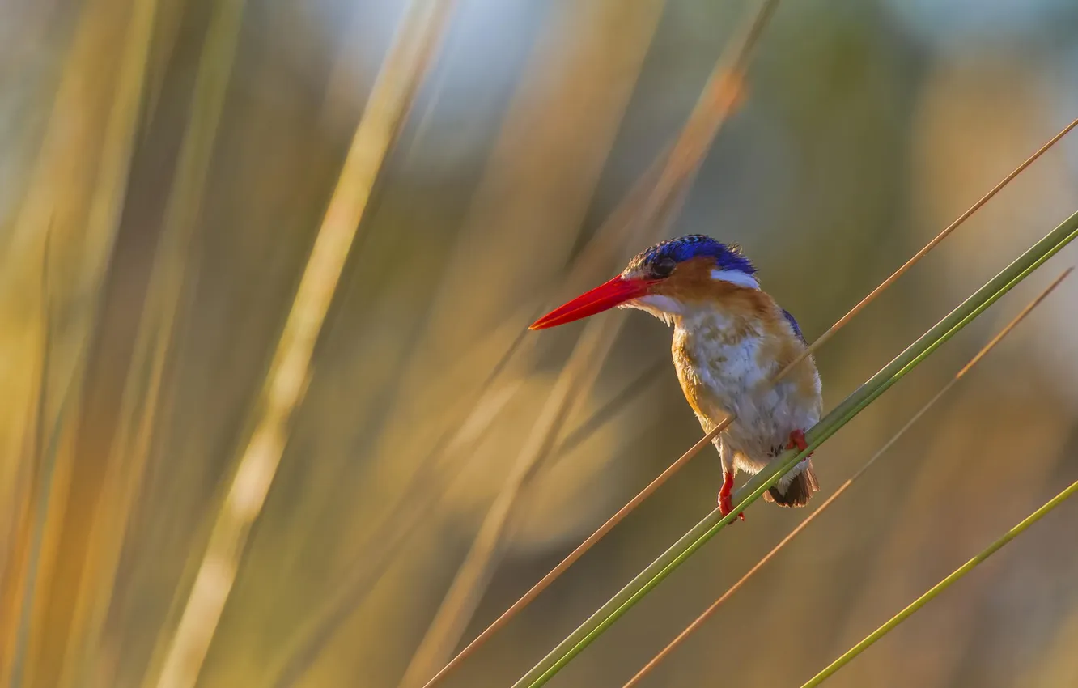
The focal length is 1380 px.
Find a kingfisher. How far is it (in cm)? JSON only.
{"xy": [723, 354], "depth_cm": 30.4}
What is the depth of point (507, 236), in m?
0.30
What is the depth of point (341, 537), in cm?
29.6
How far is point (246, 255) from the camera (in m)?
0.31
